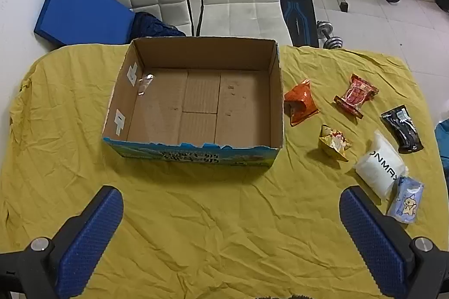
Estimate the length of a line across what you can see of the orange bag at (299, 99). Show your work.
Physical span: about 8.0 cm
Opposite edges: (295, 86), (305, 119)
Apparent span = sqrt((305 - 295)^2 + (119 - 86)^2) = 34 px
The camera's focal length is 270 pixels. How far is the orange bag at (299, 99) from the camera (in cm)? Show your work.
Distance = focal length * physical span / apparent span = 270 * 8.0 / 34 = 63.5 cm
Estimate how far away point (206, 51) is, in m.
0.607
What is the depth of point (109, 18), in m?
0.948
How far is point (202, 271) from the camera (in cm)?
43.5
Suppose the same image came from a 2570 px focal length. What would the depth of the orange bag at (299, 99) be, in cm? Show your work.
Distance = focal length * physical span / apparent span = 2570 * 8.0 / 34 = 604.7 cm
